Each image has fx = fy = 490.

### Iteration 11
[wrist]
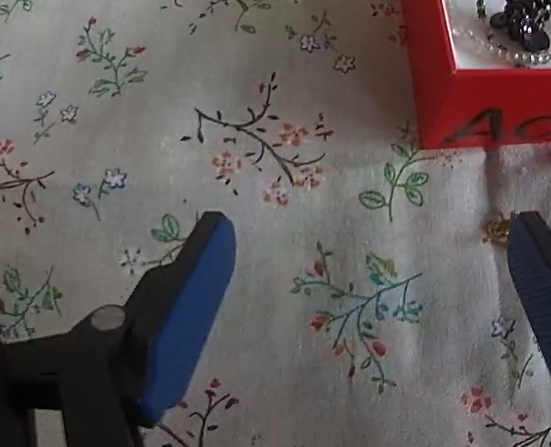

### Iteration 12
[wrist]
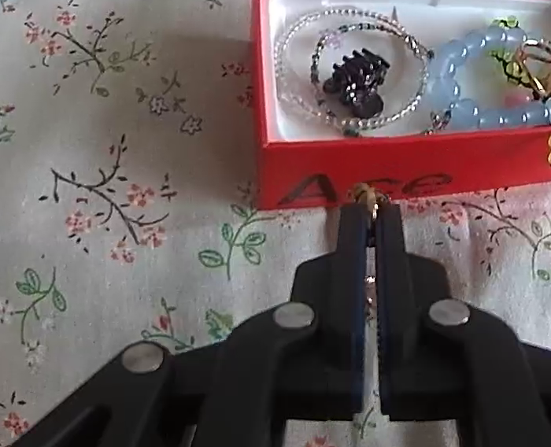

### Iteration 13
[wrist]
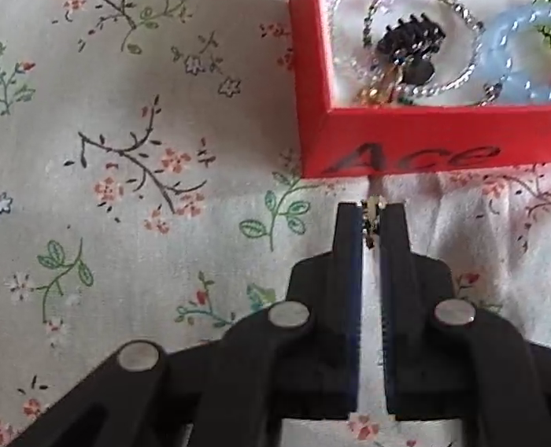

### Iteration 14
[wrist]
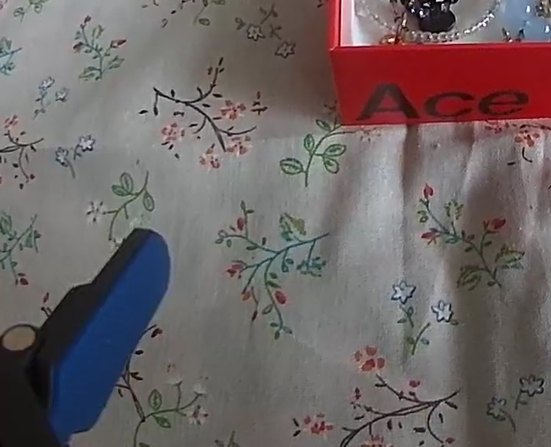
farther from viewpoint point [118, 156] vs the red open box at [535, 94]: point [118, 156]
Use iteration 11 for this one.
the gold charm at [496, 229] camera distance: 6.8 inches
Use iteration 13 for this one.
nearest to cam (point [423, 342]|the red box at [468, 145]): point [423, 342]
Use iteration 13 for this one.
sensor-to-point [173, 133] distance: 7.4 inches
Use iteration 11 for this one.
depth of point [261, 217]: 7.0 inches
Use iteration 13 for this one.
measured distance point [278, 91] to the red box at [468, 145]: 3.2 inches
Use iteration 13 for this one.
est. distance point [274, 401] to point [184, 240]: 4.4 inches
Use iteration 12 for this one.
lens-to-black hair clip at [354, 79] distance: 6.7 inches
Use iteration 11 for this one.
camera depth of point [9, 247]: 7.0 inches
